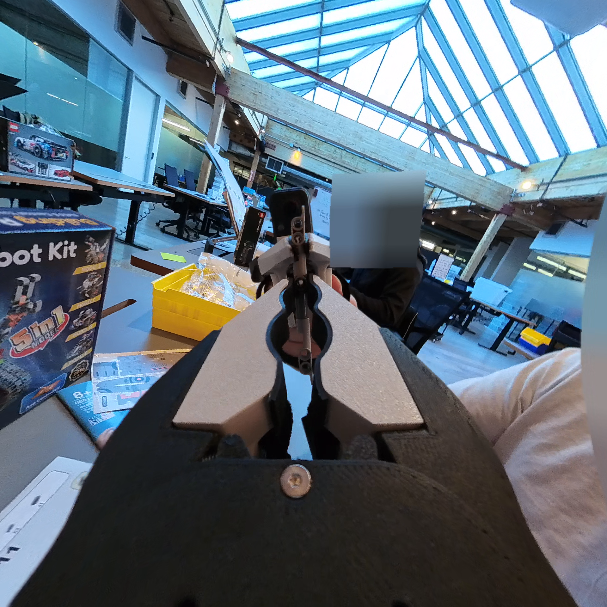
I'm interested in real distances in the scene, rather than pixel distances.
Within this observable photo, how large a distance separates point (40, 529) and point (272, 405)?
0.306 m

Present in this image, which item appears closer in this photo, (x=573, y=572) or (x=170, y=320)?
(x=573, y=572)

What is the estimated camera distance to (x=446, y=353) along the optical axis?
140.63 inches

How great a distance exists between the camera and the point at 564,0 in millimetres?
1420

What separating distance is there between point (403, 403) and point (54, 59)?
605.3cm

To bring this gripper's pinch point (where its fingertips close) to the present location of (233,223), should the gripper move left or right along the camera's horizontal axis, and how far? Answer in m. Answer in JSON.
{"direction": "left", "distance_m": 0.334}

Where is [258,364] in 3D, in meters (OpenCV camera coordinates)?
(-0.014, 0.019, 0.081)

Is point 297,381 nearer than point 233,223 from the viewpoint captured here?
Yes

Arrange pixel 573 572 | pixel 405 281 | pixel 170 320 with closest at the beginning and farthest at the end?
pixel 573 572, pixel 170 320, pixel 405 281

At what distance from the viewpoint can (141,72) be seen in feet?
16.236

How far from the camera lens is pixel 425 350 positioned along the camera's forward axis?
340.2 cm

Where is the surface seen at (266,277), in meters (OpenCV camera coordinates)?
(-0.031, -0.022, 0.213)

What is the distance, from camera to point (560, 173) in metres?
4.879

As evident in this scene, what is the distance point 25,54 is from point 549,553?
592.2cm

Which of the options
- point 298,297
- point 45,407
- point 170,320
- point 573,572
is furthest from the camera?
point 170,320

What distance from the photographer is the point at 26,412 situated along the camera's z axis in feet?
0.974

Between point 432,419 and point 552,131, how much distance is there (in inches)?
297.50

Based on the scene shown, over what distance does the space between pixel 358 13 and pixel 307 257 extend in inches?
275.37

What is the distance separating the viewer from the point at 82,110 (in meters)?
4.199

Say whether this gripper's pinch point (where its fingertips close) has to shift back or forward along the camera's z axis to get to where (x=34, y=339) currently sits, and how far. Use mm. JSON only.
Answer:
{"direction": "forward", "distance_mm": 112}

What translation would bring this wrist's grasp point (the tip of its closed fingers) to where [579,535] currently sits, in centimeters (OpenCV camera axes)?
(25.6, 22.9, 8.3)

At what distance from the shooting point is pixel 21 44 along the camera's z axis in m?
3.190

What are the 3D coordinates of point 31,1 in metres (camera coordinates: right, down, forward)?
(-3.350, -3.716, 3.136)

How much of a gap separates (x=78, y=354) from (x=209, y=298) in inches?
10.49

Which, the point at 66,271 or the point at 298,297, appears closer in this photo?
the point at 298,297

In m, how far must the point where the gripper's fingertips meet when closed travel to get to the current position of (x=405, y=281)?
1.099

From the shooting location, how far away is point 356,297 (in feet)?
3.835
